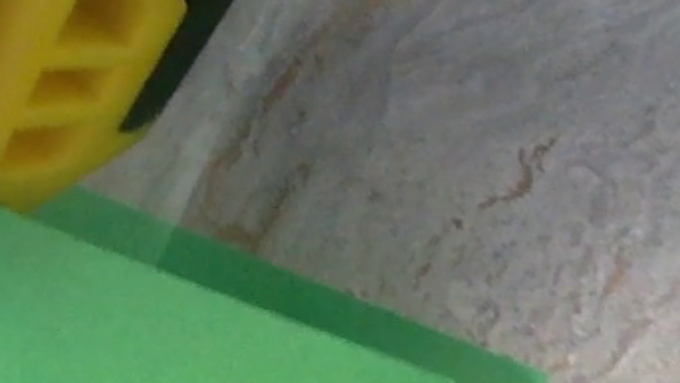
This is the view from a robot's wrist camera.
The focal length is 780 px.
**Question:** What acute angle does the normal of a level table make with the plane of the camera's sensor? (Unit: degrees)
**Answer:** 59

